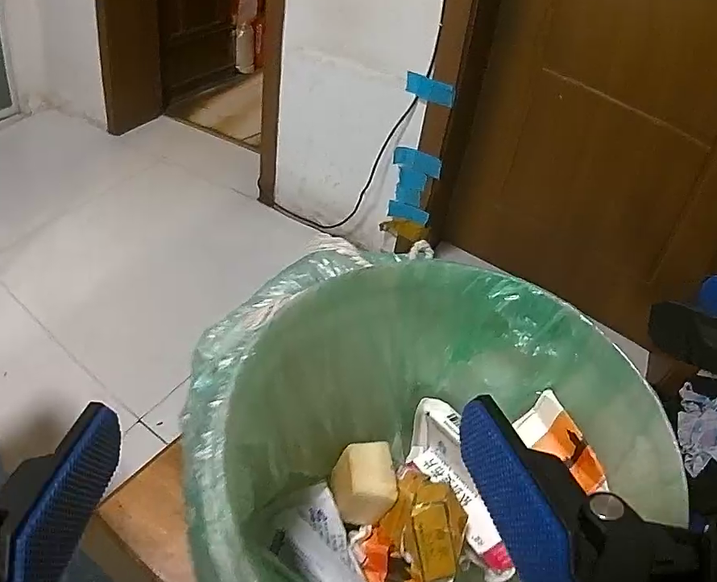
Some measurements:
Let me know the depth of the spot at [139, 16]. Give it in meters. 1.60
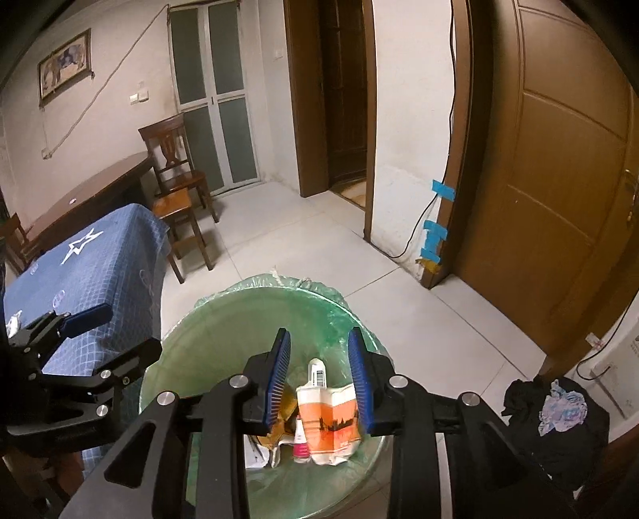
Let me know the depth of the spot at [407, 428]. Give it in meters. 0.06
